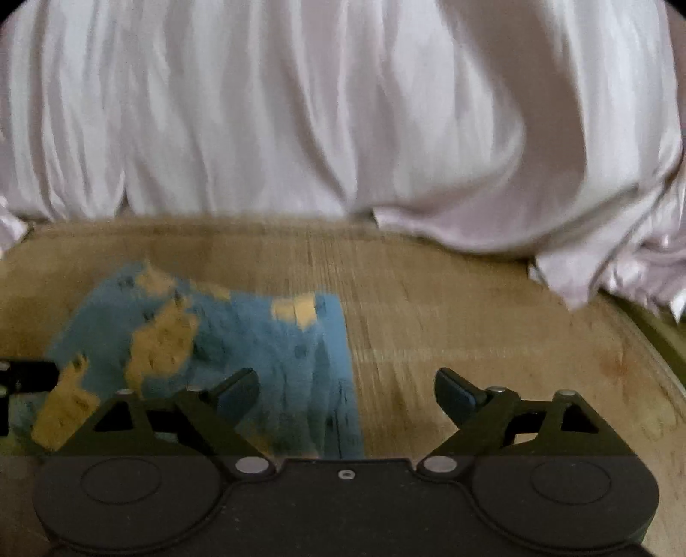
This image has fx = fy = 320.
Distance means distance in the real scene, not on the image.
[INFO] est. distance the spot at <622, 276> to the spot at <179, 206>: 28.2 inches
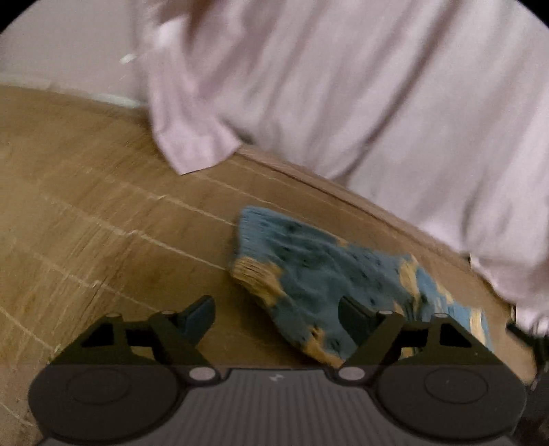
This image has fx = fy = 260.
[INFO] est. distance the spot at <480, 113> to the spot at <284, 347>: 19.7 inches
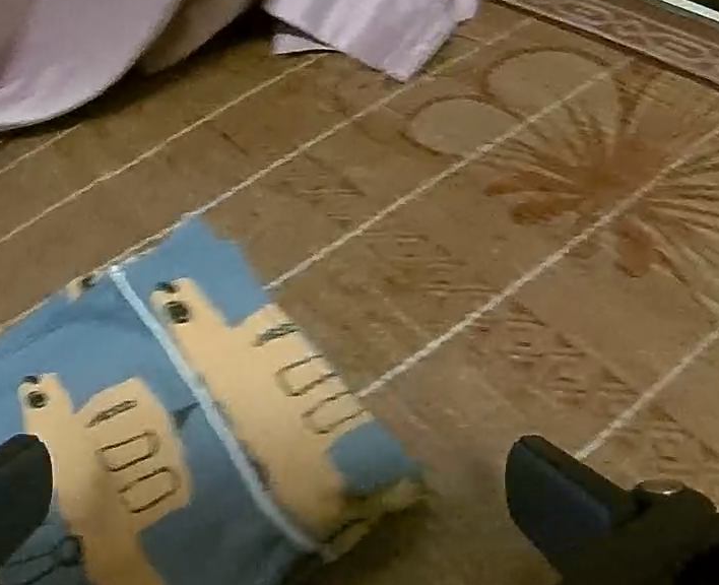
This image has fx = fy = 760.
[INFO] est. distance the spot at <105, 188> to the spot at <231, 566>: 8.6 inches
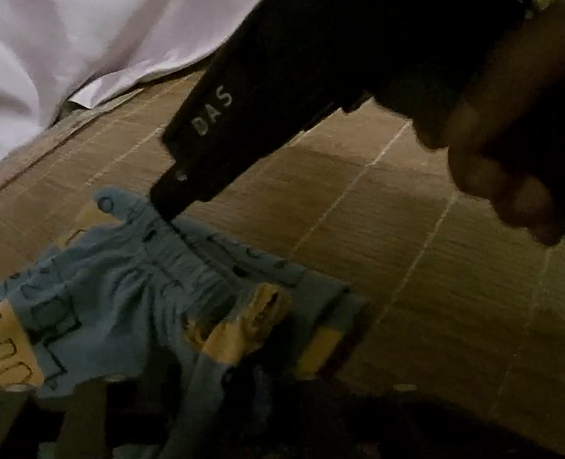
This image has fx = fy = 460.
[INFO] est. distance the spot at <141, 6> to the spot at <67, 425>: 17.9 inches
